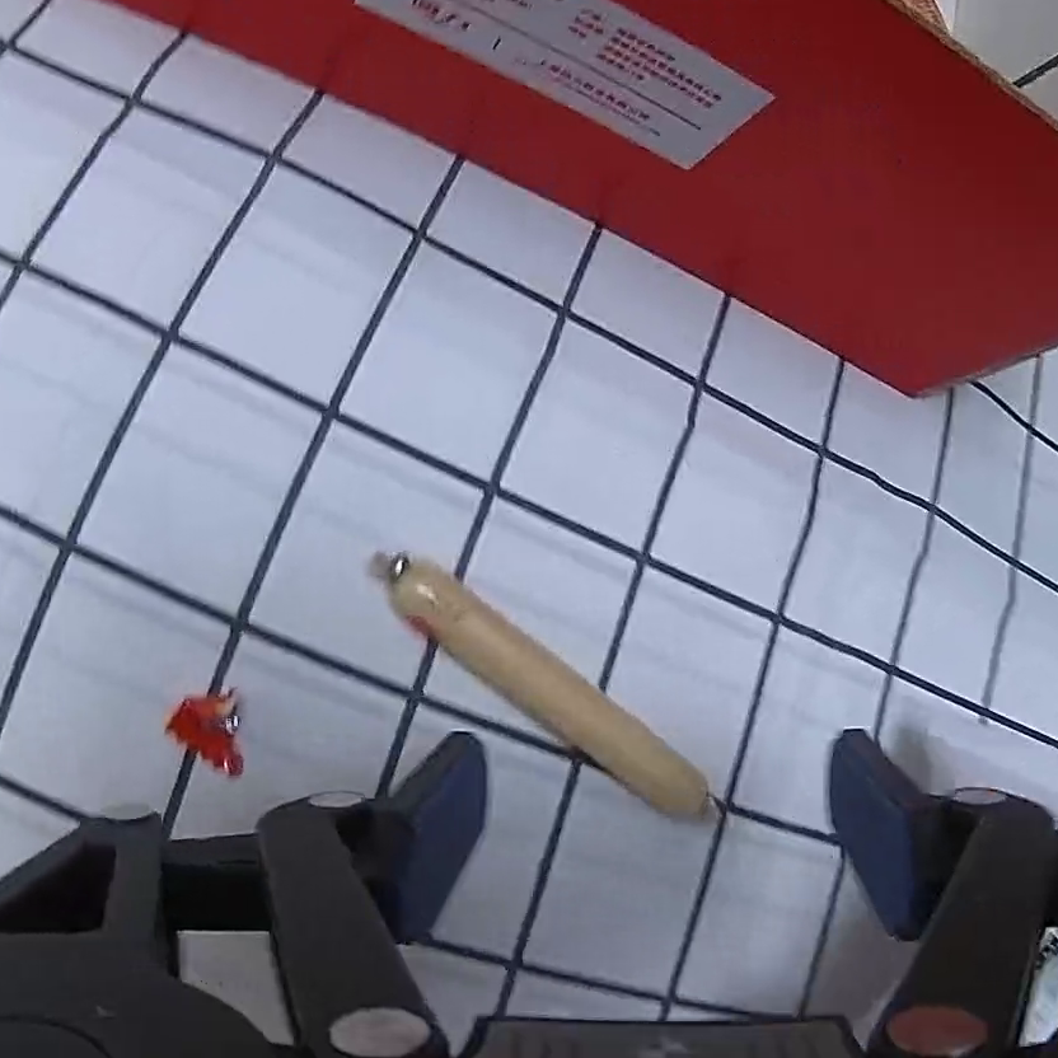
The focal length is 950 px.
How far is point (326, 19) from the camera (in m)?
0.17
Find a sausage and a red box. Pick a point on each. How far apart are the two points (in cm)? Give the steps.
Sausage: at (544, 677), depth ≈ 18.9 cm
Red box: at (621, 60), depth ≈ 16.4 cm
Difference across the image ≈ 11.9 cm
Depth difference = 18.9 − 16.4 = 2.5 cm
Total distance = √(difference across the image² + depth difference²) = √(11.9² + 2.5²) = 12.2 cm
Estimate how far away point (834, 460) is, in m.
0.24
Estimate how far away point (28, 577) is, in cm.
15.1
